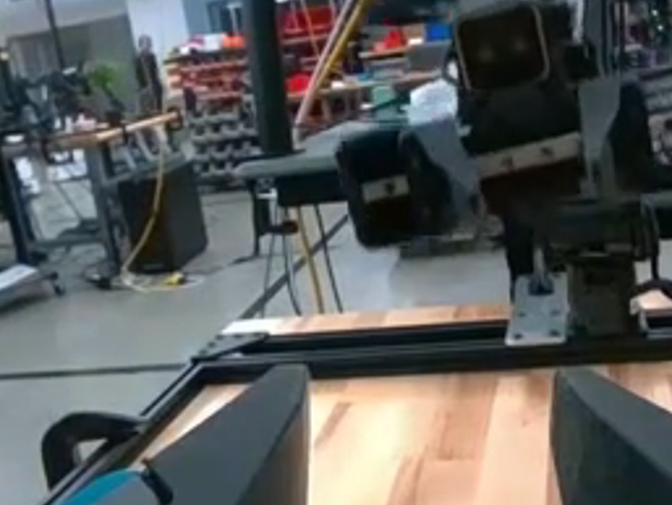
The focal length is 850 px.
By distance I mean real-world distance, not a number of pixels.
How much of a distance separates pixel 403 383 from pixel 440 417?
7.8 cm

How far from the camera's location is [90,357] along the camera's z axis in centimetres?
351.4

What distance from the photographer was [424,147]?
1.400 feet

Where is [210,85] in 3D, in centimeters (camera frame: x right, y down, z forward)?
(-68.9, -92.2, 468.8)

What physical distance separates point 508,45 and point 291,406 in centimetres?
36.1

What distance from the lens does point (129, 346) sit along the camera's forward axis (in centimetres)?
353.9

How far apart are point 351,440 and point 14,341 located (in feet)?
11.764

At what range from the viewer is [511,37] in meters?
0.418

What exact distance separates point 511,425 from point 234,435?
22.00 inches

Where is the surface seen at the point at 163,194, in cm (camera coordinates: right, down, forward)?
(-90.2, -30.2, 446.7)

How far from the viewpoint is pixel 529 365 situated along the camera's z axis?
2.324 feet

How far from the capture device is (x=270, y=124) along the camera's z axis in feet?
3.531

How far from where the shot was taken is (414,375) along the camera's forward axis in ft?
2.420

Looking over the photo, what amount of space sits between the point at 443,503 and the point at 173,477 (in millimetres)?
482

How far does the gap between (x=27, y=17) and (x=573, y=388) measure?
5521mm

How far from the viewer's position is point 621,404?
0.299ft

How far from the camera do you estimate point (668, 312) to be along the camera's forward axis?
0.724 meters

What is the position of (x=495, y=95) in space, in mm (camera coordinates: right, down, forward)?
(80, -79, 425)
